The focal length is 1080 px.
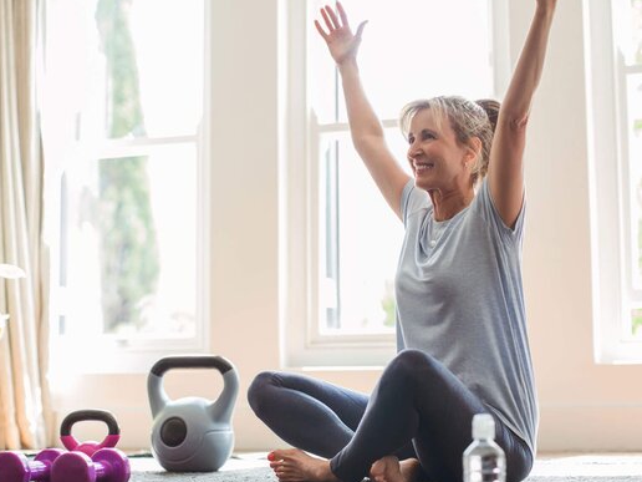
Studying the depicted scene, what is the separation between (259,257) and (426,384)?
2.08 meters

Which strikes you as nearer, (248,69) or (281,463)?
(281,463)

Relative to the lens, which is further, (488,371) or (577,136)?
(577,136)

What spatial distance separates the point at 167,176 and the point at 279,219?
25.5 inches

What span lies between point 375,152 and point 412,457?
2.49 ft

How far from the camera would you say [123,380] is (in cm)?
424

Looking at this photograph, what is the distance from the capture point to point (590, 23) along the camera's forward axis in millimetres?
3926

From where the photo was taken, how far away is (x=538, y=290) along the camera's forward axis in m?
3.78

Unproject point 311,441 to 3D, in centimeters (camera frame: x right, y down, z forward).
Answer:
(-2, 46, 249)

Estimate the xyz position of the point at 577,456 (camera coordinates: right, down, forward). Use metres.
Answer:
(0.80, 0.67, 3.37)

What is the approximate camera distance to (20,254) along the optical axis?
4.29 metres

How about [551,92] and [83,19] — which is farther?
[83,19]

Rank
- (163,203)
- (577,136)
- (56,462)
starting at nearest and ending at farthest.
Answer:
(56,462) < (577,136) < (163,203)

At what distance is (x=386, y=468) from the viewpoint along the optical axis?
2.23 m

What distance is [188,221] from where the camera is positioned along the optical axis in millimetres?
4465

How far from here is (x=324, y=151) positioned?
14.0ft

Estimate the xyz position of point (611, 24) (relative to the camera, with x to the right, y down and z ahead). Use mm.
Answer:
(1051, -783, 3902)

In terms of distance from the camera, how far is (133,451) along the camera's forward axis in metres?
3.94

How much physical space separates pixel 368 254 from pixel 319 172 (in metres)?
0.37

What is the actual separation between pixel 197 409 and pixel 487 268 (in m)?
0.95

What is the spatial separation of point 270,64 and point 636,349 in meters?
1.73

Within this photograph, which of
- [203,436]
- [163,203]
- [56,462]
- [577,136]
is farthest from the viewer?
[163,203]

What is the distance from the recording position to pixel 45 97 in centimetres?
453
